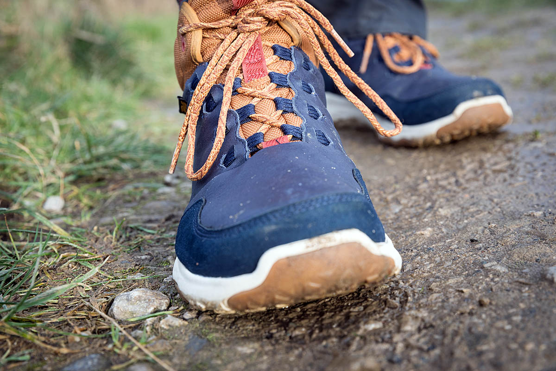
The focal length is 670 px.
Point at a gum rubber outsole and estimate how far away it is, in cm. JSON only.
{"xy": [295, 275], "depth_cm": 30.8}
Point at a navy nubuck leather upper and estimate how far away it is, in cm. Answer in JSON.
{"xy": [269, 184], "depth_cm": 33.6}
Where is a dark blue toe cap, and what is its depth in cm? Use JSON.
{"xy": [269, 233], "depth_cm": 31.5}
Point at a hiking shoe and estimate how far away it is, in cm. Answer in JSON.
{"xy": [421, 92], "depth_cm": 55.2}
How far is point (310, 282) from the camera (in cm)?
30.9
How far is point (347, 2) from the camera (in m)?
0.59
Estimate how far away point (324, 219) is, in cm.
31.4
